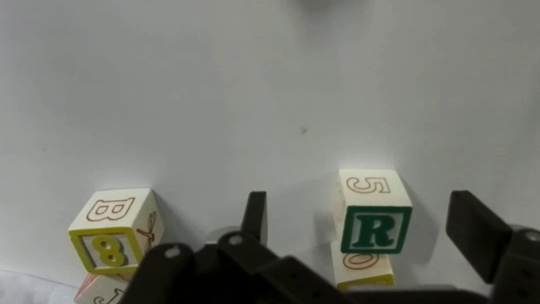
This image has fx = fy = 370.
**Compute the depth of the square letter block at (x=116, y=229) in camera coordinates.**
That's 16.4 cm.

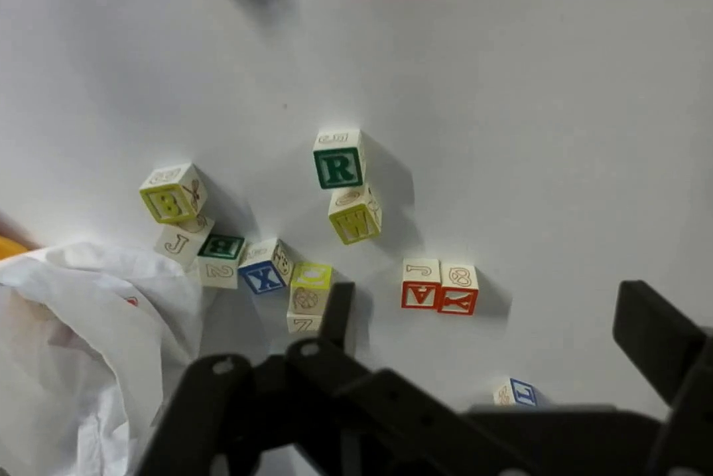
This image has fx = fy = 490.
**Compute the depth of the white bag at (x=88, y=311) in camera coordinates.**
That's 30.4 cm.

